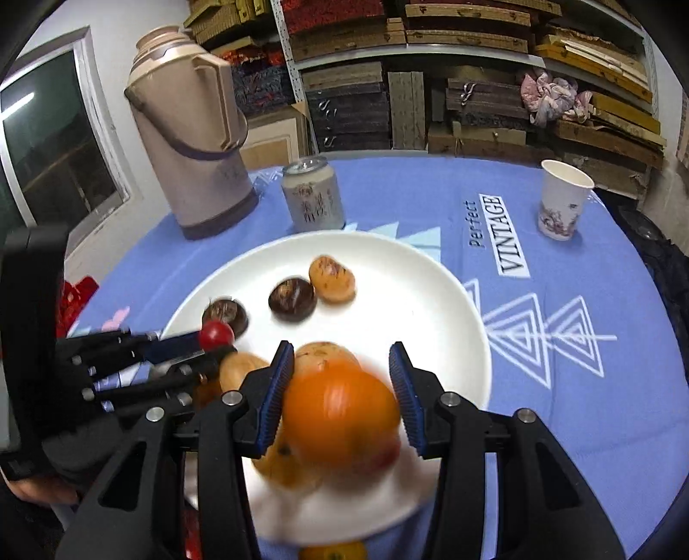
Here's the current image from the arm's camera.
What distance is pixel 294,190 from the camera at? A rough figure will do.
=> That's 0.28 meters.
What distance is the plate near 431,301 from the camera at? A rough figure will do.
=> That's 0.20 meters.
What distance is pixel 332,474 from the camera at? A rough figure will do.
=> That's 0.10 meters.
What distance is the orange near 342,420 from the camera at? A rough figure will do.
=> That's 0.09 meters.
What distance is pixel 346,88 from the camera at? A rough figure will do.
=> That's 0.99 meters.
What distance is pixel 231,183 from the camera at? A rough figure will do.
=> That's 0.38 meters.
